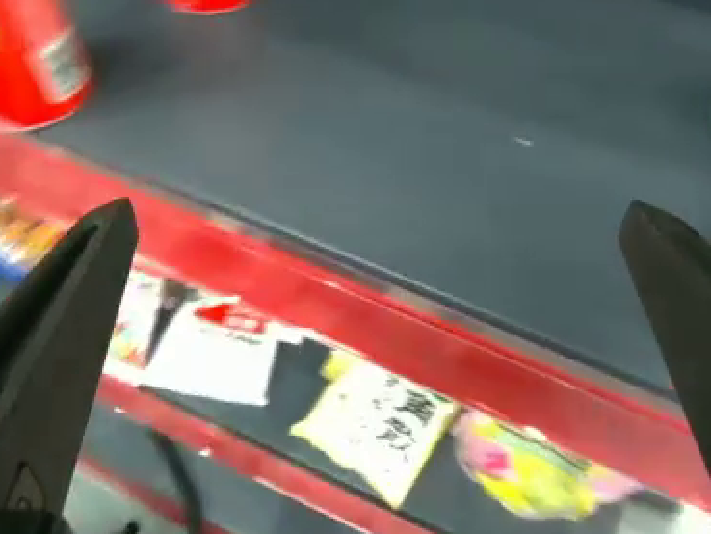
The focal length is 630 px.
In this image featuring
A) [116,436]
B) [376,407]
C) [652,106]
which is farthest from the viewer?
[116,436]

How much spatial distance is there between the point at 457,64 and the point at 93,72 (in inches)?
8.53

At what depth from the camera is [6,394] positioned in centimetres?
7.6

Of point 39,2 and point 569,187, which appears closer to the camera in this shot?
point 39,2

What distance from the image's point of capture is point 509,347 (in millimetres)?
284

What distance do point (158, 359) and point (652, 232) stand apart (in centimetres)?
66.0

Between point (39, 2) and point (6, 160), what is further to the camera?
point (6, 160)

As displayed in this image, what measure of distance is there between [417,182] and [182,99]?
0.14m

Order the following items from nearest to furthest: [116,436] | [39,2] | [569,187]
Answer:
[39,2], [569,187], [116,436]

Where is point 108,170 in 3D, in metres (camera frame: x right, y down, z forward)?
(-0.128, -0.050, 0.318)

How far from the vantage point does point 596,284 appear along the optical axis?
29.9 cm

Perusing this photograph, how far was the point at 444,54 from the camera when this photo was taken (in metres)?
0.39

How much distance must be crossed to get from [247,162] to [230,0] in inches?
5.14

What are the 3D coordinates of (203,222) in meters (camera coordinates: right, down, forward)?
(-0.075, -0.022, 0.308)

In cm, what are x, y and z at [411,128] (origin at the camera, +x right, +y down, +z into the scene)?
(3.1, -7.7, 34.8)

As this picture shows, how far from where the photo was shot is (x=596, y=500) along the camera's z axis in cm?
60.6

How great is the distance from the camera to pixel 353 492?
2.189ft

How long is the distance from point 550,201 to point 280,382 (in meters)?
0.46

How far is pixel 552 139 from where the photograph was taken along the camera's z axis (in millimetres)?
350

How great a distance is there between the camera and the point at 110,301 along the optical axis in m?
0.11

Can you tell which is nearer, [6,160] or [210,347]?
[6,160]

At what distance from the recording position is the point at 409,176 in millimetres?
329

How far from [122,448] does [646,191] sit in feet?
3.29
